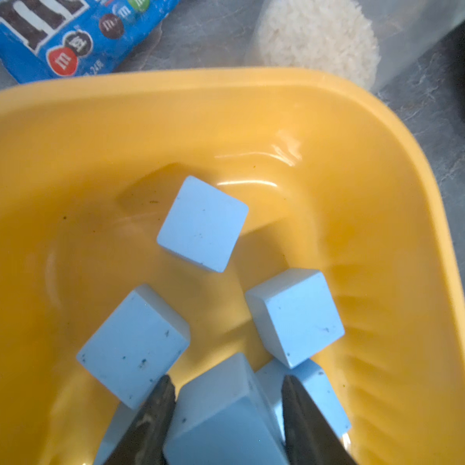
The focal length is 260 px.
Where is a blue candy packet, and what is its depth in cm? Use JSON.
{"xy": [50, 39], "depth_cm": 11.9}
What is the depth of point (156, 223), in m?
0.13
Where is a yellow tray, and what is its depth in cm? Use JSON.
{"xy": [14, 214], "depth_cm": 9.3}
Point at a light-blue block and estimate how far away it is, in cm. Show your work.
Location: (200, 229)
Edge pixels: (187, 260), (221, 191)
Apparent size = √((221 - 187)² + (260 - 191)²) = 77 px
True size ≈ 3.0 cm
Depth = focal length · true size / apparent size = 260 · 3.0 / 77 = 10.1 cm
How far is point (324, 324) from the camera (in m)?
0.11
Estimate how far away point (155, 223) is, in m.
0.13
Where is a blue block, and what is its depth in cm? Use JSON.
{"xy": [291, 302], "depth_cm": 11.0}
